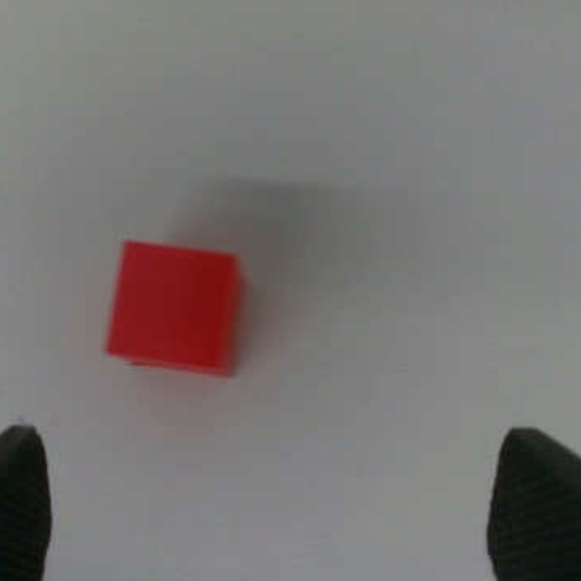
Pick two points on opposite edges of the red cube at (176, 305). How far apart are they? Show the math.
Real span ≈ 4.7 cm
Endpoints: (168, 367), (185, 247)
Span in pixels = √((185 - 168)² + (367 - 247)²) = 121 px
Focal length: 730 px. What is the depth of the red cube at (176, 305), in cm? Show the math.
Depth = focal length × real span / span in pixels = 730 × 4.7 / 121 = 28.4 cm
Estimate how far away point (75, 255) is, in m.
0.360
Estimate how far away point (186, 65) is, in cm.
37.1
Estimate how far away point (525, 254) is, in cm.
34.4
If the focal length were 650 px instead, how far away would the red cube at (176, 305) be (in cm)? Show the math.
Depth = focal length × real span / span in pixels = 650 × 4.7 / 121 = 25.2 cm
